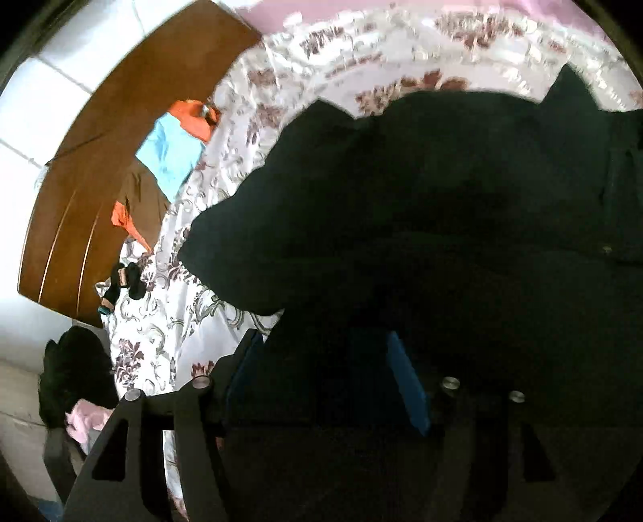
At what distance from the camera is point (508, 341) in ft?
0.320

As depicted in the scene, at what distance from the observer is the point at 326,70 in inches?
17.27

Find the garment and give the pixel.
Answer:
[442,221]

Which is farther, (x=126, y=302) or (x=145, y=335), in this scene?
(x=126, y=302)

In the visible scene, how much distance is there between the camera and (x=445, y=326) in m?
0.119

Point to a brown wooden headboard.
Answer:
(100,160)

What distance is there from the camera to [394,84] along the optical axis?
22.2 cm

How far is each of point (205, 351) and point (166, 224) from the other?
51.3 centimetres

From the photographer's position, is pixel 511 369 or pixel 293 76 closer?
pixel 511 369

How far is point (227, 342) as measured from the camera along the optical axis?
0.785ft

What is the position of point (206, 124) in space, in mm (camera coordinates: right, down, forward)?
(-362, -456, 607)

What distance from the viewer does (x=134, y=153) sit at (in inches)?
24.50

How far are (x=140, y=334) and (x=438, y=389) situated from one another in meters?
0.769

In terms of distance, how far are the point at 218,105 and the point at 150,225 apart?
478 mm

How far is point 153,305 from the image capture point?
549 mm

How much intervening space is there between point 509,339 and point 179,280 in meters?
0.576

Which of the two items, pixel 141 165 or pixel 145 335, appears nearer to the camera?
pixel 145 335

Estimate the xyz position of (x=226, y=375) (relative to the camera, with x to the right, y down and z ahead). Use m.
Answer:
(-0.035, 0.039, 0.080)

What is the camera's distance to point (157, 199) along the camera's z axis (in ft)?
2.063
